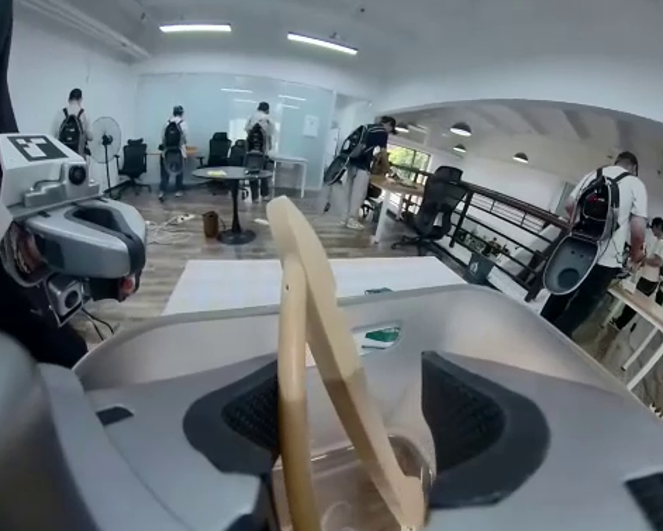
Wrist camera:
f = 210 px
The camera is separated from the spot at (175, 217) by 9 feet.
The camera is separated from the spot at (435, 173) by 7 feet.
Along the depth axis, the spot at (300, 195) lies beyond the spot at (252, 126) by 5 feet.
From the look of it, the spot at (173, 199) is 12 feet from the camera.
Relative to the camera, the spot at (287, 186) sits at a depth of 18 feet.
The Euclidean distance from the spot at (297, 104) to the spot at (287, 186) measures 7 feet.
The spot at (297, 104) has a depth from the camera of 15 feet.
